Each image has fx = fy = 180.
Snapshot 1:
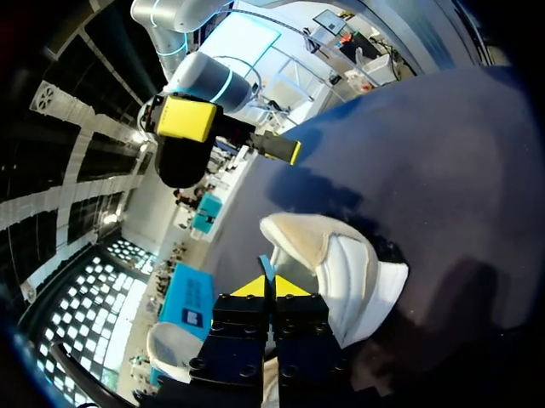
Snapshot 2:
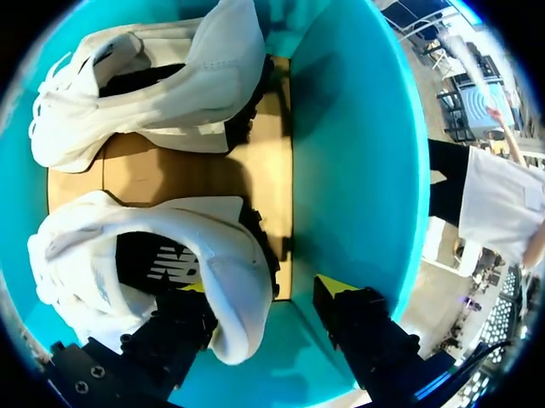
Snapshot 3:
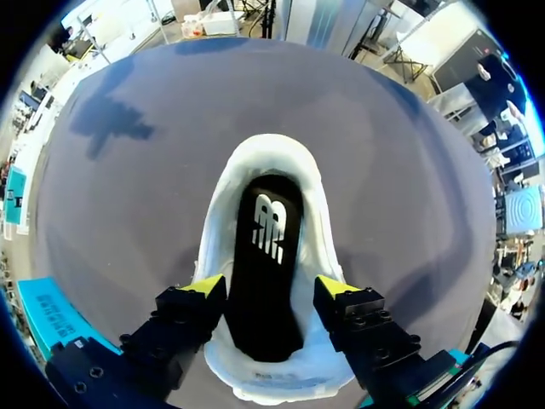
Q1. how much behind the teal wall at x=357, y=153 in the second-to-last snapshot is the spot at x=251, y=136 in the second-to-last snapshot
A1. 8 centimetres

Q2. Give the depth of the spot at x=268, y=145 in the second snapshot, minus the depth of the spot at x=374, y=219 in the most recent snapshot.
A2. -4 centimetres

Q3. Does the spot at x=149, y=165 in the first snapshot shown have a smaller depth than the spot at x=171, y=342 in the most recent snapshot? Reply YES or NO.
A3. NO

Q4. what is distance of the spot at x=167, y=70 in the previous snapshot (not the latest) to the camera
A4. 10 centimetres

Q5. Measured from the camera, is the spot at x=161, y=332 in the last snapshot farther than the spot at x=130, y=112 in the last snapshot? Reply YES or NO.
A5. NO

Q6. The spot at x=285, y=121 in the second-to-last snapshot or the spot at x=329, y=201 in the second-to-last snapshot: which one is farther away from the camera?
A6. the spot at x=285, y=121 in the second-to-last snapshot

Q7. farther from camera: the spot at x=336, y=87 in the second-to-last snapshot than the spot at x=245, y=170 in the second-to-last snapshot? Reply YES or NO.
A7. NO

